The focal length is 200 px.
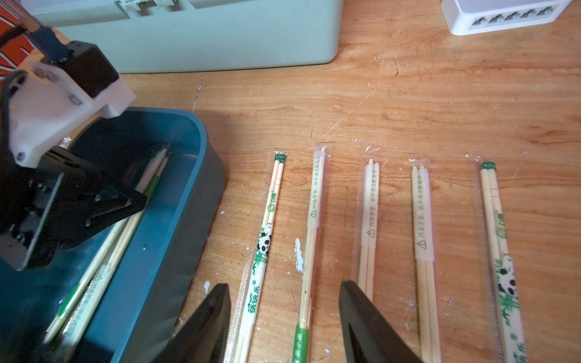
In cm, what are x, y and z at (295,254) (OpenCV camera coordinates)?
(1.0, 6.7, 18.7)

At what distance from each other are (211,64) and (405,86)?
0.266 metres

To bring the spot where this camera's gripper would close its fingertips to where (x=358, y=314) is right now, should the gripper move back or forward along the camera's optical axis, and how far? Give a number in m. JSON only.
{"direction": "back", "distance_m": 0.019}

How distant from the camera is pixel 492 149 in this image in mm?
188

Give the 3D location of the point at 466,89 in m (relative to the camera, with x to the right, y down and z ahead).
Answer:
(0.196, -0.088, 0.218)

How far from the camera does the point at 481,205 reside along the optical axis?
6.78 inches

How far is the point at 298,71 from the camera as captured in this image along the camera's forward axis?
28.2 centimetres

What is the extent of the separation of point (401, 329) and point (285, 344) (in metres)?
0.089

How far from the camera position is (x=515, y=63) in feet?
0.715

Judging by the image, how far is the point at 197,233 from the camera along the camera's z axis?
0.185 meters

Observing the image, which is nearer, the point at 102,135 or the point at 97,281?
the point at 97,281

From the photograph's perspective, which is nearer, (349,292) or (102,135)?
(349,292)

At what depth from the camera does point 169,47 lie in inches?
11.23

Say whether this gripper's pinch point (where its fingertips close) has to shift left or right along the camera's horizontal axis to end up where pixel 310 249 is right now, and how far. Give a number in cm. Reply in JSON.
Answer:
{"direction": "right", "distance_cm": 2.2}

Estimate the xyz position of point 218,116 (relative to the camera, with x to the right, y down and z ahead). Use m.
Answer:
(-0.091, -0.077, 0.279)

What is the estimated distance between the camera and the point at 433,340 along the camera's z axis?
0.474 ft

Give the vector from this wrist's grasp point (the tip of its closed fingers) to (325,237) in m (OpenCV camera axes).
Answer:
(0.037, 0.001, 0.093)

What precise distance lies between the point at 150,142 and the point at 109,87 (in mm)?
88

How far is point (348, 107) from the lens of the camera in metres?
0.241

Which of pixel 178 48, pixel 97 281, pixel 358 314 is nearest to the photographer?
pixel 358 314

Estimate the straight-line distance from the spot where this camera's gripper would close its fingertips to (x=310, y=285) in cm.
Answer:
8.2

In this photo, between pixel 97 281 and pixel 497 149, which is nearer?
pixel 497 149

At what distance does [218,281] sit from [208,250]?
0.030m

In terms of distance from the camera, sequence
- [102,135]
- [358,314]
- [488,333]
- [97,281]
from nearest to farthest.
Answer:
[358,314] < [488,333] < [97,281] < [102,135]

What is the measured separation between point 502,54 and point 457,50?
0.042m

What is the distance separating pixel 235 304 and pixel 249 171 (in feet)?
0.404

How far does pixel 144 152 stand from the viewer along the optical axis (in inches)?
10.39
